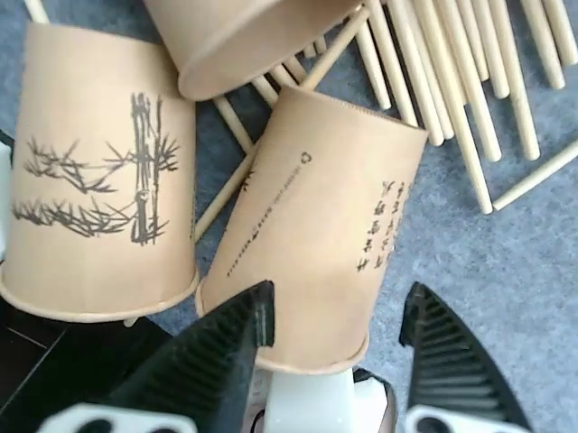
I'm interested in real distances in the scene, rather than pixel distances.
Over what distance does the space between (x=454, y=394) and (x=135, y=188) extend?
108 millimetres

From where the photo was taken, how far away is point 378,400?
9.32 inches

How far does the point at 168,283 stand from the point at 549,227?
0.575 ft

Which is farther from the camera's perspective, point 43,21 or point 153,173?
point 43,21

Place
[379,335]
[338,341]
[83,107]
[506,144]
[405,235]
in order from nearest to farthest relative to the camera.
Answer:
[83,107], [338,341], [506,144], [405,235], [379,335]

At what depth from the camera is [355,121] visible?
12.0 cm

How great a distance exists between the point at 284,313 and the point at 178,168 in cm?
6.3

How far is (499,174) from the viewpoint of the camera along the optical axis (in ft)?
0.609

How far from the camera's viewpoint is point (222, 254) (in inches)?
5.81

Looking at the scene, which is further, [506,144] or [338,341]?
[506,144]

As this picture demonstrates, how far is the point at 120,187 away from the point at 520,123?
15.7 centimetres

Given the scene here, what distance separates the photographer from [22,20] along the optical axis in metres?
0.164

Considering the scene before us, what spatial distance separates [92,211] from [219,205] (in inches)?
2.74

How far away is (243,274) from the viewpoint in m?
0.138

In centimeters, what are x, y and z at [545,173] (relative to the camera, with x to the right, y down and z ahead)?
(10.7, -1.9, 17.9)

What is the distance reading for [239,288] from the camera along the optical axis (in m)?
0.139

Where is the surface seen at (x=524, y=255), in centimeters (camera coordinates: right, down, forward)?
(11.1, 1.9, 20.3)

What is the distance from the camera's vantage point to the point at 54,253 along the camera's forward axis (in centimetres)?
12.8

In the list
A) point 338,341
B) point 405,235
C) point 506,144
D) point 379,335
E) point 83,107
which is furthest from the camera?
point 379,335

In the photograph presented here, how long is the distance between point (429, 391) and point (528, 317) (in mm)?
165

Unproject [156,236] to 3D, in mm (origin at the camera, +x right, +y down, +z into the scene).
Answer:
(-49, 7, 140)

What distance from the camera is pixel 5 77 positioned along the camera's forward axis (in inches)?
6.82

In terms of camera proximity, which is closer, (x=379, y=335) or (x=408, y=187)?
(x=408, y=187)
